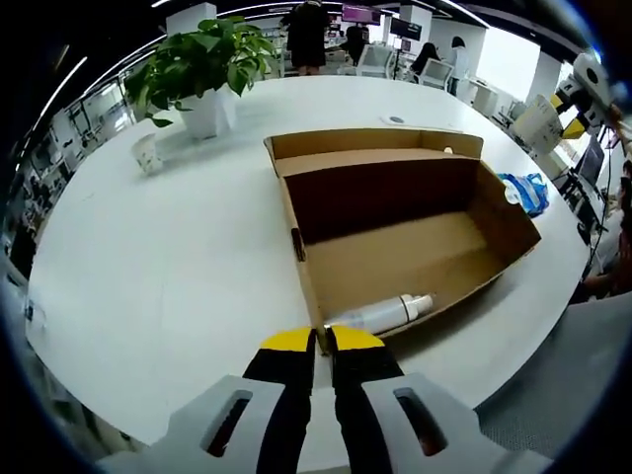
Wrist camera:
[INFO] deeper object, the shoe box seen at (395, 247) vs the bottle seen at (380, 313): The shoe box
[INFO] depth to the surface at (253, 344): 7 inches
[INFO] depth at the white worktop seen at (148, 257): 9 inches
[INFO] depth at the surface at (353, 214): 10 inches
